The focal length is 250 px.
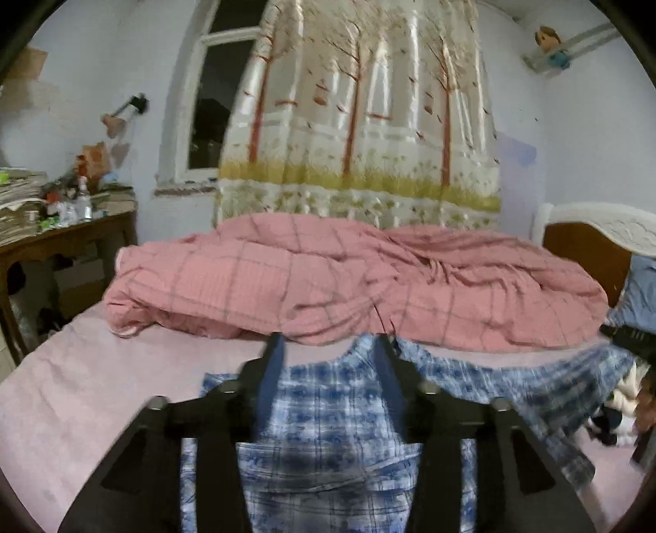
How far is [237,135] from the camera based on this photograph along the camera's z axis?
0.921 meters

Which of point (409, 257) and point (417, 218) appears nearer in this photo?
point (409, 257)

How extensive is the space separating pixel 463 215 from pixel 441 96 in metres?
0.605

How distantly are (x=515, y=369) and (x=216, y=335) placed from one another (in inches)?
26.50

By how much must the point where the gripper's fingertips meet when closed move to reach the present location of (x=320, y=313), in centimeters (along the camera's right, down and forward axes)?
(-1.1, 5.0, 41.3)

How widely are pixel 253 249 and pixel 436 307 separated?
441mm

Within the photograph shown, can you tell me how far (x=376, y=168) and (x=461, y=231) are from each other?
1.532 ft

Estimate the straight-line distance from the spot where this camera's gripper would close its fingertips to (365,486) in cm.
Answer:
24.4

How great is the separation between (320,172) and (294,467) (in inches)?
42.56

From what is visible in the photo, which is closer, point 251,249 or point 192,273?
point 192,273

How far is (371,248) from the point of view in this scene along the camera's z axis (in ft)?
2.314

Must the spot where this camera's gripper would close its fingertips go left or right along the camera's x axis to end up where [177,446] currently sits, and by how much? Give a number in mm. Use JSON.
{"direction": "left", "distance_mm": 49}

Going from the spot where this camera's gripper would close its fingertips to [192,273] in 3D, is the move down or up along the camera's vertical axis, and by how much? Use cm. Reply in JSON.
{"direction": "up", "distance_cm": 3.6}

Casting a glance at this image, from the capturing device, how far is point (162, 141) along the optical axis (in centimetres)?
101.6

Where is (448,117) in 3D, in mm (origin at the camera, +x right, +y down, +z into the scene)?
(592, -759, 946)

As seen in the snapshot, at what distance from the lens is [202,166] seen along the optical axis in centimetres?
123.4

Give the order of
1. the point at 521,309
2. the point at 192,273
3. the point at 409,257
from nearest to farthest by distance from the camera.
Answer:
the point at 192,273
the point at 521,309
the point at 409,257

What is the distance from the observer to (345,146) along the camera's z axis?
3.400 feet

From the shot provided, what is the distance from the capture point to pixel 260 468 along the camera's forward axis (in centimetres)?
23.0

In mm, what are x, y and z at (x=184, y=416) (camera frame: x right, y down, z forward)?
(-47, 47, 63)

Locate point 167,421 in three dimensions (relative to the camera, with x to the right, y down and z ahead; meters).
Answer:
(-0.052, 0.048, 0.060)

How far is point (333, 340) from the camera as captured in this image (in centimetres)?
53.9

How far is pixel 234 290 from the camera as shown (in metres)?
0.465

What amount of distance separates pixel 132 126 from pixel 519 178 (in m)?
2.267

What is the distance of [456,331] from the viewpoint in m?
0.518

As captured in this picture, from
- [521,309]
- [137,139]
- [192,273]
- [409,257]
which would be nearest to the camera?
[192,273]
